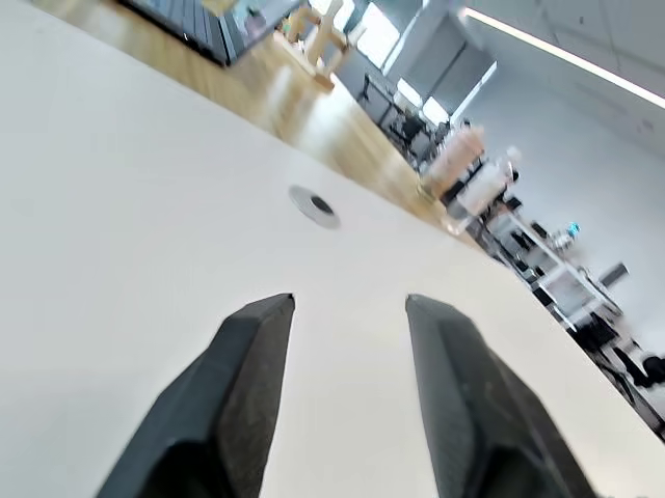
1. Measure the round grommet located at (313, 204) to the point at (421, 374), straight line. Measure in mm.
291 mm.
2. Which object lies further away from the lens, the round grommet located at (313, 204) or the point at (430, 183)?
The point at (430, 183).
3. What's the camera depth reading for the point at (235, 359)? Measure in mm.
62 mm.
